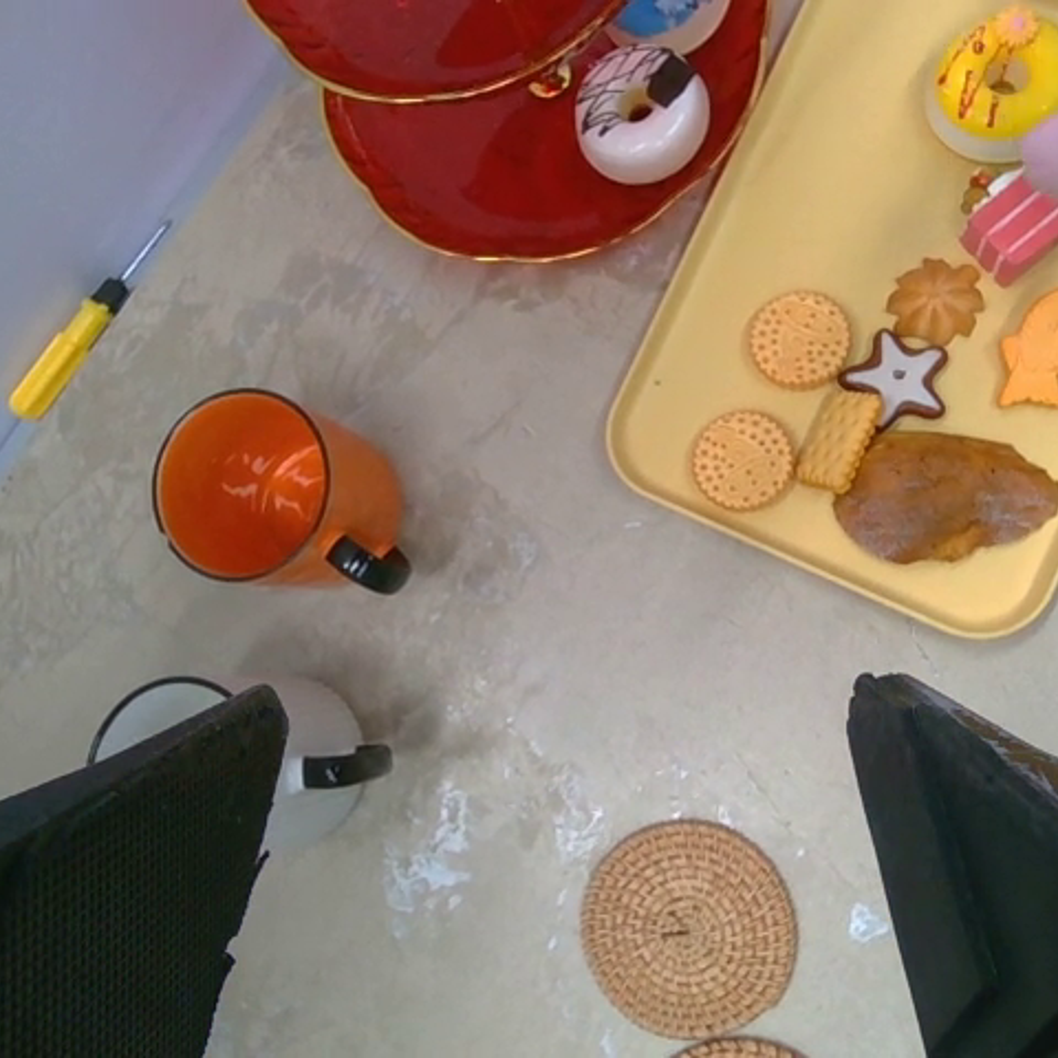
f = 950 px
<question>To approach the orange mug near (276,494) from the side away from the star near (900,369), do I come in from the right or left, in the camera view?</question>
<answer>left</answer>
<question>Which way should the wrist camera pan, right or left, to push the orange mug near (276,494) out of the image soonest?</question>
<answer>right</answer>
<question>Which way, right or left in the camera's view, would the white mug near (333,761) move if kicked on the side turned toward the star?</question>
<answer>left</answer>
